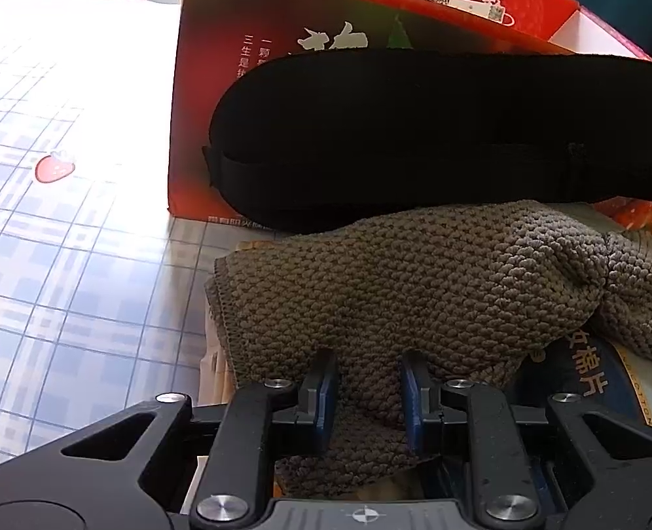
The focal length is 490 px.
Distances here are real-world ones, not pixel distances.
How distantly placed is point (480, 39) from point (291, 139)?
0.086m

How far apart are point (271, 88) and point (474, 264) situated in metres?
0.095

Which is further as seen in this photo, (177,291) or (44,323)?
(177,291)

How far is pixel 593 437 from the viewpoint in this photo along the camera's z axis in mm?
73

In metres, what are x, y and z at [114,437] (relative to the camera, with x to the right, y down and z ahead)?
(-0.041, 0.033, 0.084)

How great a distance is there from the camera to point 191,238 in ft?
0.761

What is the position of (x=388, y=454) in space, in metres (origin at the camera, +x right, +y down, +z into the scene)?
(0.017, 0.055, 0.133)

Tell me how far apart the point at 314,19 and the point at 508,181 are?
9.4cm

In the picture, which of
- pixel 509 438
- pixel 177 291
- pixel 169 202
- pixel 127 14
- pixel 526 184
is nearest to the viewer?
pixel 509 438

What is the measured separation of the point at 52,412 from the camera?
0.514ft

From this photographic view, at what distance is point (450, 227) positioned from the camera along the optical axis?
0.516 ft

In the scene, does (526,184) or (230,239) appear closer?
(526,184)

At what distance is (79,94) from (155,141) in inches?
3.27

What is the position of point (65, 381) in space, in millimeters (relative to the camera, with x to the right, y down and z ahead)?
(-101, 45, 167)

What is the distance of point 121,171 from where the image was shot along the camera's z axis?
0.252 meters

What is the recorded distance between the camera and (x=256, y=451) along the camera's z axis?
0.076m

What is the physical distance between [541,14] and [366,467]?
1.341ft

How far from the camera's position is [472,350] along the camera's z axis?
0.141 metres

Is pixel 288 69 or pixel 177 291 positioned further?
pixel 177 291

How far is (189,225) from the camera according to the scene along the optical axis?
23.8 centimetres

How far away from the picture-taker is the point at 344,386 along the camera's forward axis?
5.62 inches

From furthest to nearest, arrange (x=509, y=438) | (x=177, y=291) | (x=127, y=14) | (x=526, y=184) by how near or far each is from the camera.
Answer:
(x=127, y=14)
(x=177, y=291)
(x=526, y=184)
(x=509, y=438)

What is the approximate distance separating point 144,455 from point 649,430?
3.53 inches
